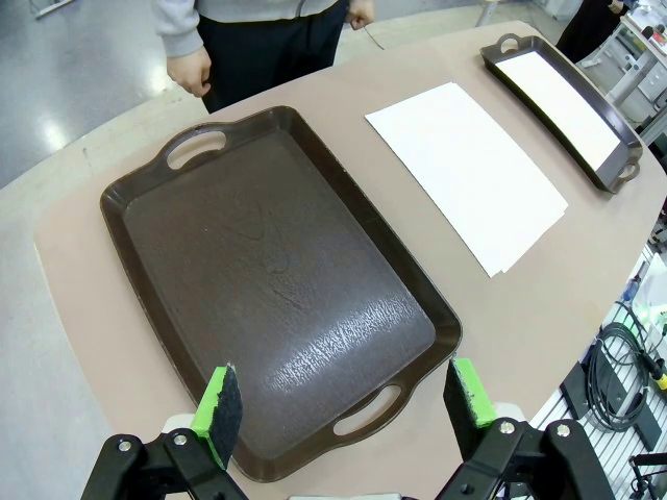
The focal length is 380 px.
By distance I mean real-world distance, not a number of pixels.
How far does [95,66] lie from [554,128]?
219.1cm

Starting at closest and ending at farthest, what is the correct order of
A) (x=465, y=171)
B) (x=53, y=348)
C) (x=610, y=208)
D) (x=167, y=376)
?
(x=167, y=376) < (x=465, y=171) < (x=610, y=208) < (x=53, y=348)

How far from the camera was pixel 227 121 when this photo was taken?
503 mm

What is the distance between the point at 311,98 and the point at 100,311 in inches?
16.55

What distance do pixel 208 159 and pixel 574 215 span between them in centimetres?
58.2

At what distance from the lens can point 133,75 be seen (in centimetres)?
163.3

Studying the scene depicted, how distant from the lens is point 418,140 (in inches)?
21.32

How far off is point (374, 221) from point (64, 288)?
39.7cm

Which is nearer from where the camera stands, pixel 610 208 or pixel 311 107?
pixel 311 107

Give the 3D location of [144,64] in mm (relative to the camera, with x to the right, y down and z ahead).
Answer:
(-997, -1020, 1671)

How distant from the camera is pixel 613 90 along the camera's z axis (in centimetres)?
155.5

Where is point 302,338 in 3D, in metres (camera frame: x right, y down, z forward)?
(-0.030, 0.091, 0.403)

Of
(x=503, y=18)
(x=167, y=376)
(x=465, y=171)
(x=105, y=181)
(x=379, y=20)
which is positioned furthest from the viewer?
(x=503, y=18)

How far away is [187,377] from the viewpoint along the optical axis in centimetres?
35.5

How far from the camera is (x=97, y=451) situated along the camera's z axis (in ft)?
3.407

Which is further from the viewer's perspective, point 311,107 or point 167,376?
point 311,107

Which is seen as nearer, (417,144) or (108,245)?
(108,245)

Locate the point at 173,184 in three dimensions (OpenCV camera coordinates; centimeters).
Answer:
(-20.1, -8.9, 45.0)

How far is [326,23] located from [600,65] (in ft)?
10.436

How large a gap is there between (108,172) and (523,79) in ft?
2.565

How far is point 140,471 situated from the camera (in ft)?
0.260

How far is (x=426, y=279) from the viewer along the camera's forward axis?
1.401 ft

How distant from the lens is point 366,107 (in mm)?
551
